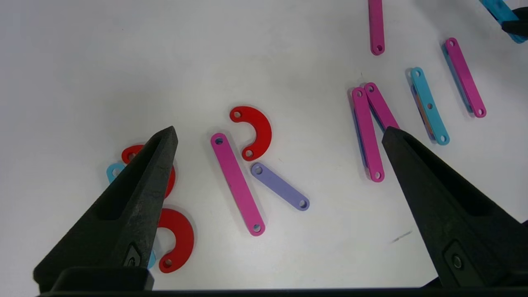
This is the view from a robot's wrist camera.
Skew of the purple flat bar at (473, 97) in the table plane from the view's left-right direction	66 deg
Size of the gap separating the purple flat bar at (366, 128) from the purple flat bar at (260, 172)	8.9 centimetres
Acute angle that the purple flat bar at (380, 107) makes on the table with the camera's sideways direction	58 deg
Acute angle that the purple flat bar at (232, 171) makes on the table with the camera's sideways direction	66 deg
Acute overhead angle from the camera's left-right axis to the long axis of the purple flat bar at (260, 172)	36 deg
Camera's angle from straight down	13 deg
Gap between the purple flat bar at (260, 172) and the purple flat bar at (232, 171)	1.3 centimetres
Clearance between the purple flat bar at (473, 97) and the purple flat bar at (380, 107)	12.9 centimetres
